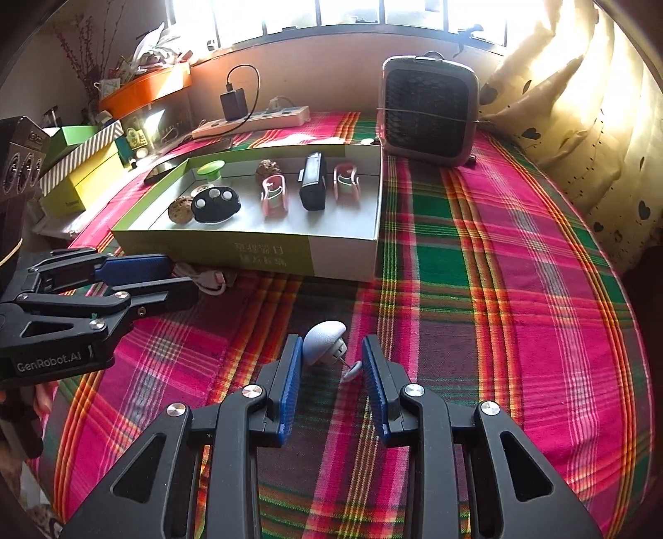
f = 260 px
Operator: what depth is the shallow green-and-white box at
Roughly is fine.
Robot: around 155 millimetres
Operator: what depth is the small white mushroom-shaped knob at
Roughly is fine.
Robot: around 109 millimetres
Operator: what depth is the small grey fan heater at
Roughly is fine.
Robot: around 216 millimetres
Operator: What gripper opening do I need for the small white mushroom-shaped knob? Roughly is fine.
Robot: around 19 millimetres
